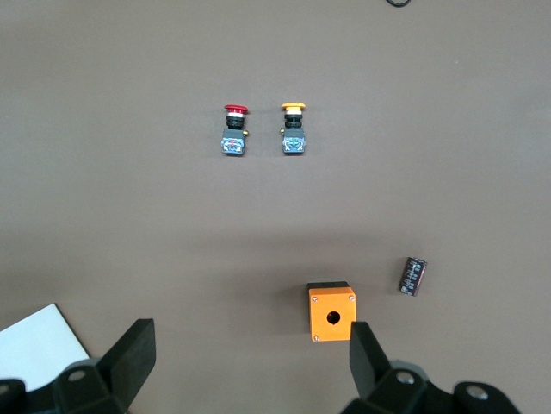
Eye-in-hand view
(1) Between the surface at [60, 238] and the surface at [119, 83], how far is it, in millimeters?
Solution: 291 mm
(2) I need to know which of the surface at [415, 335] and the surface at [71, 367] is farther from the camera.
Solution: the surface at [415, 335]
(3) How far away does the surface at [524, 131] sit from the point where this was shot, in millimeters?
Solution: 566 mm
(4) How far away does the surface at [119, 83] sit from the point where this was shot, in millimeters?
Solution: 558 mm
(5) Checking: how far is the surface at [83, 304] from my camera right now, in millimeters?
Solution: 601 mm
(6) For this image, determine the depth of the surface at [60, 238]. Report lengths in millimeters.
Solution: 588 mm
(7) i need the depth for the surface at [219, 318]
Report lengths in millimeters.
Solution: 603 mm
